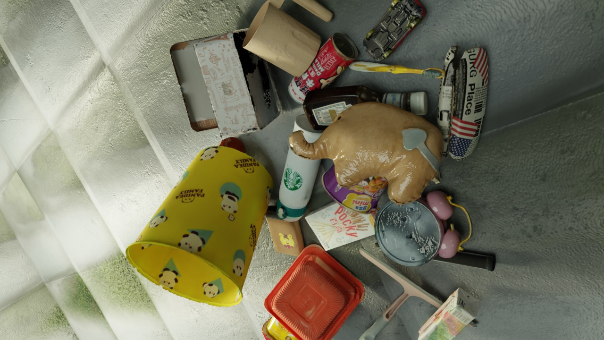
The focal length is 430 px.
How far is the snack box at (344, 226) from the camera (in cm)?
85.6
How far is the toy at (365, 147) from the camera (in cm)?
64.5
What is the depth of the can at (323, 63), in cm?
73.4
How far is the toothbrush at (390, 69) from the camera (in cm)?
65.2
